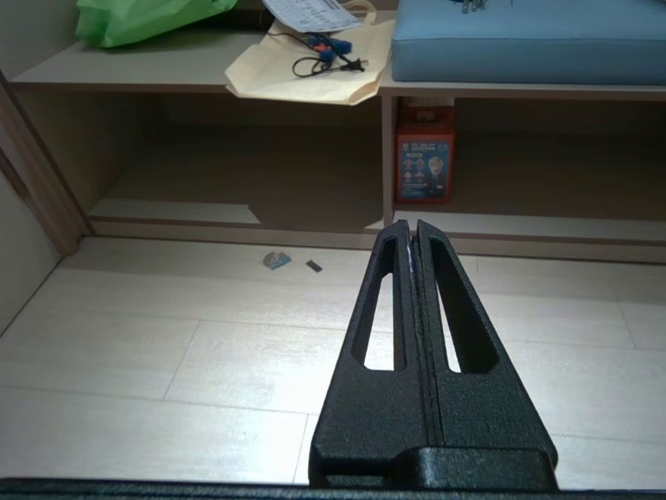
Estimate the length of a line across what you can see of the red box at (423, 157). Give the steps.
Physical size ≈ 23.1 cm
Edge pixels: (423, 203), (425, 107)
Size in the image = √((425 - 423)² + (203 - 107)²) = 96 px
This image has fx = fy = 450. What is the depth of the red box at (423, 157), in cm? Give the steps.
Distance = focal length × physical size / size in the image = 450 × 23.1 / 96 = 108.3 cm
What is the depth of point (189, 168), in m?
1.29
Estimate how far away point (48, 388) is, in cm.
87.4
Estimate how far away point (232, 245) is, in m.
1.17
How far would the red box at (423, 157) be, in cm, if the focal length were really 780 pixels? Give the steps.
Distance = focal length × physical size / size in the image = 780 × 23.1 / 96 = 187.7 cm
